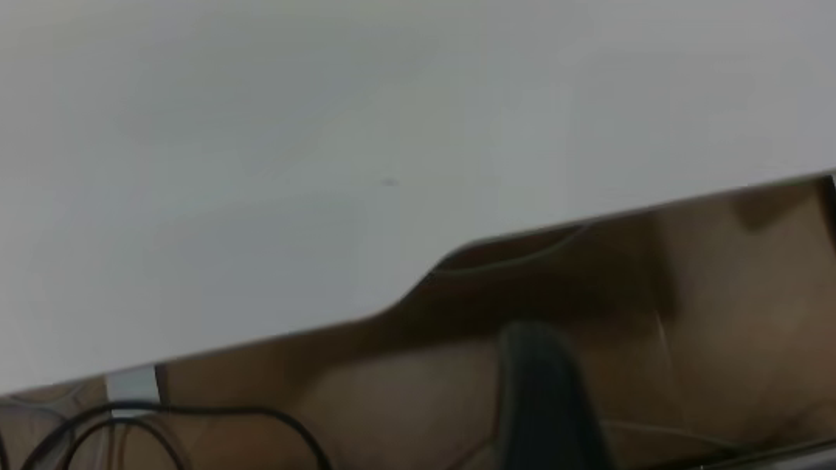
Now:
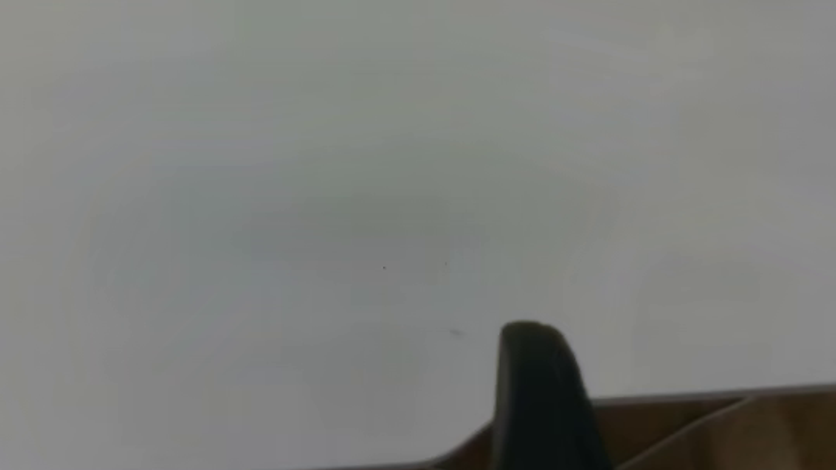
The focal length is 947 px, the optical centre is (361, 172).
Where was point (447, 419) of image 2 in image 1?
[392, 268]
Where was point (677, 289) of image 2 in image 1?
[614, 104]
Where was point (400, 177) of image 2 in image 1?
[316, 19]
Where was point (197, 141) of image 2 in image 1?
[87, 4]
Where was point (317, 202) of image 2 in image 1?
[229, 57]
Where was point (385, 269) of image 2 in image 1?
[311, 121]
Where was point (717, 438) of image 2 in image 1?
hidden
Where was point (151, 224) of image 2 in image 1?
[51, 103]
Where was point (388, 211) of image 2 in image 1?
[307, 58]
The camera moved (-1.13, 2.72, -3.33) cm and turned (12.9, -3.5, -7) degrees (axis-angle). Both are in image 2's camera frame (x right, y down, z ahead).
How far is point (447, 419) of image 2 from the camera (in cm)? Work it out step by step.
Same point in image 1: (392, 268)
Lens distortion: small
Corrected for the turn = (392, 268) rotated by (-12.9, 3.5, 7) degrees = (427, 500)
Disparity in y = 500 − 419 = 81 px
Pixels from centre = 500 − 172 = 328 px
Depth = (focal length × move down − pixels from centre × move ahead) ÷ disparity = (947 × 2.72 − 328 × (-3.33)) ÷ 81 = (2575.84 − (-1092.24)) ÷ 81 = 3668.08 ÷ 81 = 45.3 cm
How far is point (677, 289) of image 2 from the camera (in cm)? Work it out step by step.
Same point in image 1: (614, 104)
Lens distortion: small
Corrected for the turn = (614, 104) rotated by (-12.9, 3.5, 7) degrees = (674, 355)
Disparity in y = 355 − 289 = 66 px
Pixels from centre = 355 − 172 = 183 px
Depth = (focal length × move down − pixels from centre × move ahead) ÷ disparity = (947 × 2.72 − 183 × (-3.33)) ÷ 66 = (2575.84 − (-609.39)) ÷ 66 = 3185.23 ÷ 66 = 48.3 cm
